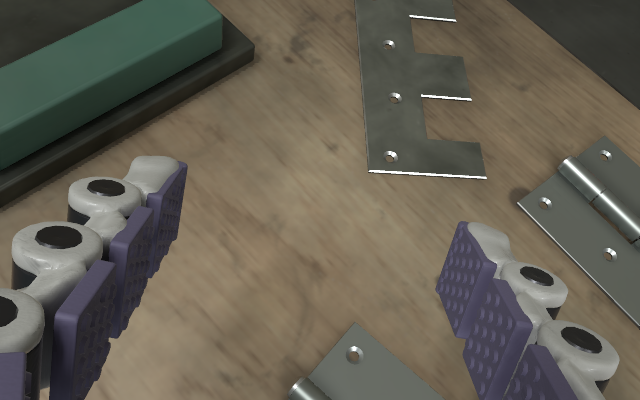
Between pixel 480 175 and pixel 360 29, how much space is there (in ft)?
0.339

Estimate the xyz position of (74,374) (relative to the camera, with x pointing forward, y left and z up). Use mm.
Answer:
(94, 39, -27)

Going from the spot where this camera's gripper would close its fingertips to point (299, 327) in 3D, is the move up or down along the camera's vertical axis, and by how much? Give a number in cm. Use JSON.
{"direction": "down", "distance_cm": 3.7}

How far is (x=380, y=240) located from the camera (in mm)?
264

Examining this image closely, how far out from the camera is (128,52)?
25.0 cm

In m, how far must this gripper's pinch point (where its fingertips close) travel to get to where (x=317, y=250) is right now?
0.108

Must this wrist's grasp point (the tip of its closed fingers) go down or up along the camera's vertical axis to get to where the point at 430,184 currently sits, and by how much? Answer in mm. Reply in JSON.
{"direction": "up", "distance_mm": 21}

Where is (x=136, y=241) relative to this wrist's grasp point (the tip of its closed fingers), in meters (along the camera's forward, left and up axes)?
(-0.032, 0.035, 0.006)

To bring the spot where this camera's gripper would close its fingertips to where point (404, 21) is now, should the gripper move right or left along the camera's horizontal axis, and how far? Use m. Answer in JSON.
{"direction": "right", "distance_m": 0.047}

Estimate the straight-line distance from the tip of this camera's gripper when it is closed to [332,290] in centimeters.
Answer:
10.2

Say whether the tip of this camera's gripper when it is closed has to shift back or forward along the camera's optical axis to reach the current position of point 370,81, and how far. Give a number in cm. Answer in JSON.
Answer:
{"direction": "forward", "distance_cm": 15.7}

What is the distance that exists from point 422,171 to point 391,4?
0.362ft

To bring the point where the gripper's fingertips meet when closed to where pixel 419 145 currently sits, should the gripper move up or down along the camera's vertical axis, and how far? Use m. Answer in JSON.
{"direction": "up", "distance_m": 0.040}

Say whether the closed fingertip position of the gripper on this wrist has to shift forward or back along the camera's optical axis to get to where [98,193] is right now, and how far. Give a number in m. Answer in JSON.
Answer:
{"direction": "back", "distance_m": 0.023}

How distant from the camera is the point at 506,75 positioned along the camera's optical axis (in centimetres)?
32.6

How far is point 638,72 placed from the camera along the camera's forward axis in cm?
34.1

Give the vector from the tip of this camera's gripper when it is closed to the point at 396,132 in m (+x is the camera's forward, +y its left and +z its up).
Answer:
(0.143, -0.038, 0.047)

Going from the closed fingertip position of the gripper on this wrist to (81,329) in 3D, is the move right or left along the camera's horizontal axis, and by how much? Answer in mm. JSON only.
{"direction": "left", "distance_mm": 36}

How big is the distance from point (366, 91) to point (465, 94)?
0.053 m

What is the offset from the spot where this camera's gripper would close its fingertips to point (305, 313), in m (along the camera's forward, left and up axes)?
(0.093, 0.005, -0.032)
